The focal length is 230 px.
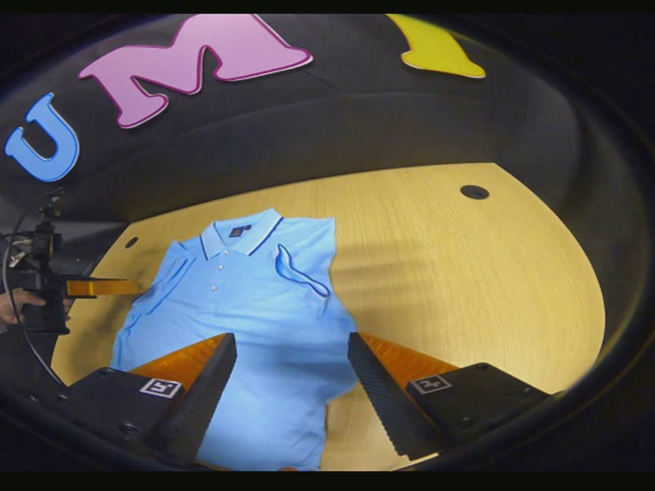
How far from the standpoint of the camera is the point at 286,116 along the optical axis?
1.120ft

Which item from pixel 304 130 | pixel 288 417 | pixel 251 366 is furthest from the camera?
pixel 304 130

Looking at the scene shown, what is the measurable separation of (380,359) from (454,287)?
21.9 centimetres

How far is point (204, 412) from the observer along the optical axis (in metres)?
0.059

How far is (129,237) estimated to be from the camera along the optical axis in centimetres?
51.9

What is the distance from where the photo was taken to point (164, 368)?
0.072 metres

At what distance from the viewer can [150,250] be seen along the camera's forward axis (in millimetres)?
442

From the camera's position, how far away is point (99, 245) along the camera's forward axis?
466 mm

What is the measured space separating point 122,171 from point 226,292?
0.439 m

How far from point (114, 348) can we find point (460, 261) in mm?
615

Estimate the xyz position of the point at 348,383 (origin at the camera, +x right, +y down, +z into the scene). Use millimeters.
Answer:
(31, 167, 199)

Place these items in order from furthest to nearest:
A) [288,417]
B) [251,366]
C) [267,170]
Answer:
[267,170], [251,366], [288,417]

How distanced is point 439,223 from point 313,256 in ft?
0.752

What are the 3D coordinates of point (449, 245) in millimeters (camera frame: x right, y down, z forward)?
(198, -3, 319)

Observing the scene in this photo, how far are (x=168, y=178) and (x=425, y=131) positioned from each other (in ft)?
2.018

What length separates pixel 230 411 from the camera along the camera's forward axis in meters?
0.172

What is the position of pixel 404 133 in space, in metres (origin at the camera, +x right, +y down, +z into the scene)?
(0.180, -0.272, 0.402)

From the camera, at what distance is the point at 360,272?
314 mm

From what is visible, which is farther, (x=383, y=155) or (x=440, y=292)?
(x=383, y=155)

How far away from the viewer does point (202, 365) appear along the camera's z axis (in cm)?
8.6

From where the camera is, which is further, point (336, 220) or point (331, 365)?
point (336, 220)

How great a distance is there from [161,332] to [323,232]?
13.15 inches
